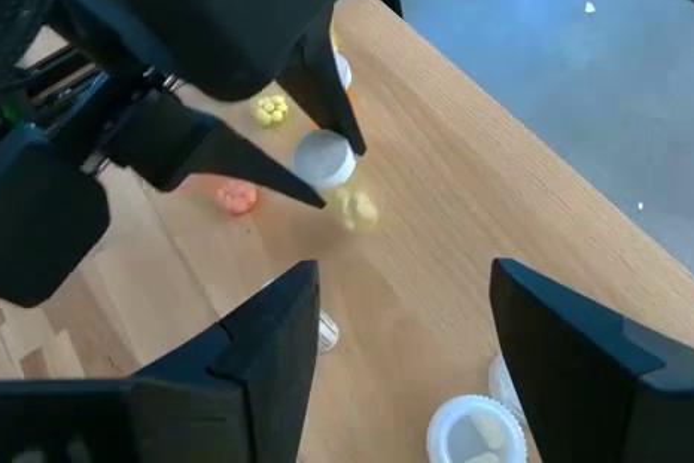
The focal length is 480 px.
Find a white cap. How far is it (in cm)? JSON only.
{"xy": [322, 160], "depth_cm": 20.8}
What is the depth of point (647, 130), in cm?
137.1
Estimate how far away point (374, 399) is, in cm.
22.3
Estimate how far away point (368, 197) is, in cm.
27.1
